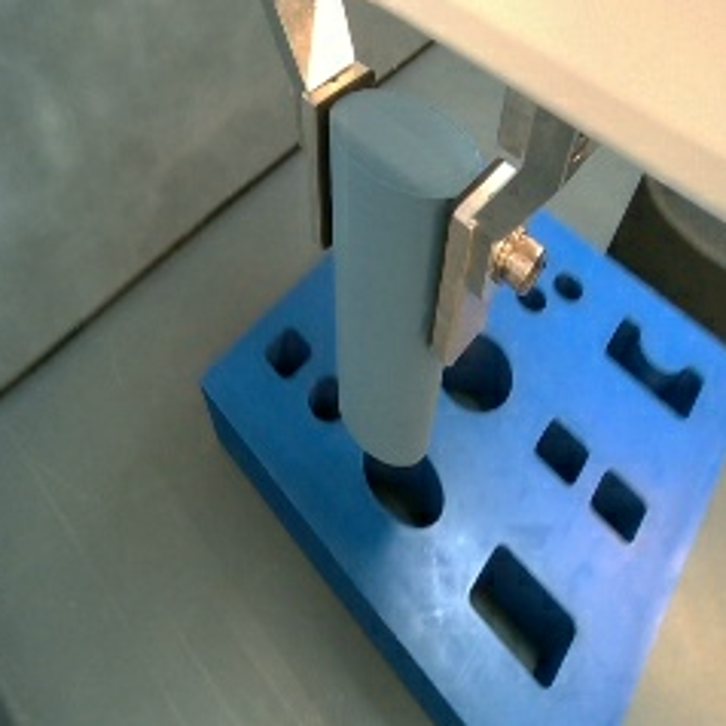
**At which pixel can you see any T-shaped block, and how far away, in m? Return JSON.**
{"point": null, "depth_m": null}

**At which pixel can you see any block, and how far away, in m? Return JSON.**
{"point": [440, 602], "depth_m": 0.22}

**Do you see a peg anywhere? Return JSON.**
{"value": true}

